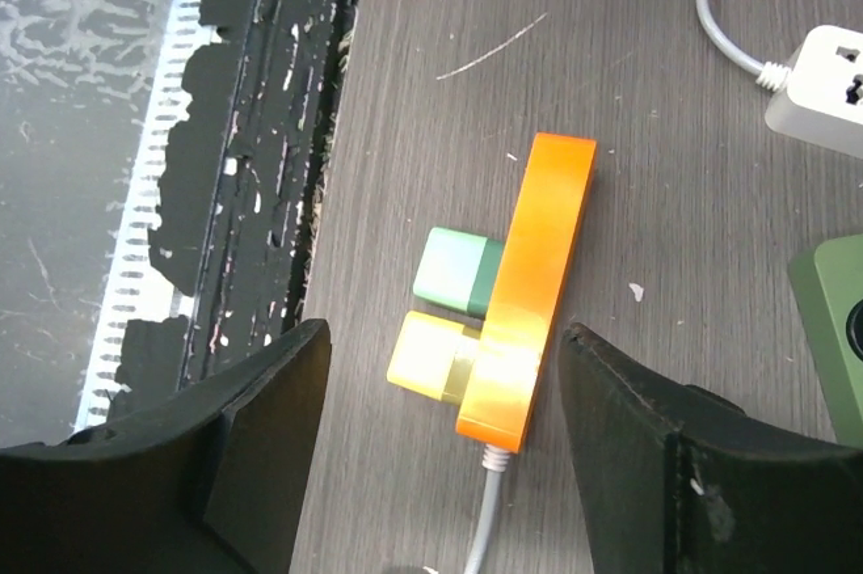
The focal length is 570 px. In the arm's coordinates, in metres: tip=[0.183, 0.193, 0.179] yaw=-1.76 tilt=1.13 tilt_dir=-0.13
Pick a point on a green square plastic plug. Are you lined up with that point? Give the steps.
Green square plastic plug: pixel (459, 265)
Spot straight below the gripper: (477, 368)
Error right in the image ~ -0.010 m
Error up in the image ~ 0.055 m
Image right, in the arm's axes = (cos(yaw), sin(yaw)) = (cos(-1.76), sin(-1.76)) = (-0.188, -0.982)
Image up, in the arm's axes = (-sin(yaw), cos(yaw)) = (0.982, -0.188)
Move = error right * image right + error up * image up = -0.010 * (-0.188, -0.982) + 0.055 * (0.982, -0.188) = (0.056, -0.001) m
Target = tip + move = (0.183, 0.193) + (0.056, -0.001) = (0.239, 0.192) m
Length of the move = sqrt(0.056**2 + (-0.001)**2) = 0.056 m
Lined up (within 0.02 m)? 0.056 >= 0.02, so no
